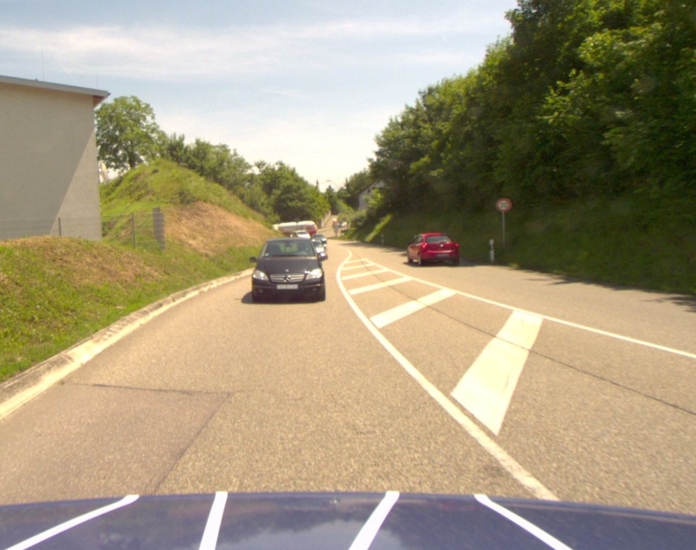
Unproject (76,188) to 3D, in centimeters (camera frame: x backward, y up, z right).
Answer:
(-1619, 304, -969)

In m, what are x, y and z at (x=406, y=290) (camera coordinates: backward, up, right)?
(-16.42, -0.44, 1.52)

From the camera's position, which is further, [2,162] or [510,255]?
[510,255]

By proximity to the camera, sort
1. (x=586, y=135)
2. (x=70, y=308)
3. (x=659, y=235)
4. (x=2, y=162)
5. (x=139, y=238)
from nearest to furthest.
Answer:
(x=70, y=308), (x=2, y=162), (x=659, y=235), (x=139, y=238), (x=586, y=135)

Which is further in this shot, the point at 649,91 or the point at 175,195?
the point at 175,195

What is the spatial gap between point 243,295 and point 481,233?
789 inches

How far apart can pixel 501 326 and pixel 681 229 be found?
950 cm

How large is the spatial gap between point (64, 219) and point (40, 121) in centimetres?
347

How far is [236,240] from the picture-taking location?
2932cm

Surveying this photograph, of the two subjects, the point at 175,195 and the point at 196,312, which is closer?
the point at 196,312

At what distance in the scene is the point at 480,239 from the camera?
104 feet

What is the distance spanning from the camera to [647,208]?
19.5 metres

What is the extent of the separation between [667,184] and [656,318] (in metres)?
10.4

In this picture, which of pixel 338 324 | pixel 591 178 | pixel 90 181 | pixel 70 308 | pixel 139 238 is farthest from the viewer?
pixel 591 178

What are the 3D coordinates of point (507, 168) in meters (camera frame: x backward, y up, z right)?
(-26.67, 5.20, 7.12)

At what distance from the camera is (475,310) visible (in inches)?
485

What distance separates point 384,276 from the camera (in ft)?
70.8

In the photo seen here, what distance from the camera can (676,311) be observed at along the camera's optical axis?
1249 cm

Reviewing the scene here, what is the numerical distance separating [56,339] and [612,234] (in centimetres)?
1815

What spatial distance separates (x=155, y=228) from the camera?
68.0 feet

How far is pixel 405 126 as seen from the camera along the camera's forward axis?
59.9 meters

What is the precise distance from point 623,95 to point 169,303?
19633 mm

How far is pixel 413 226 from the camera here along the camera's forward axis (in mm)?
49855
